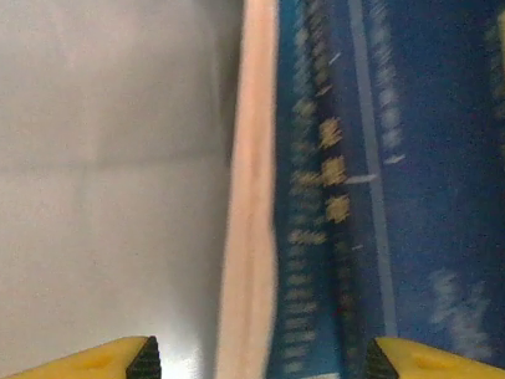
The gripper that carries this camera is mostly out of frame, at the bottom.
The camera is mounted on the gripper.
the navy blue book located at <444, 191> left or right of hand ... right
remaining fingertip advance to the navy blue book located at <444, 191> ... 5.2 cm
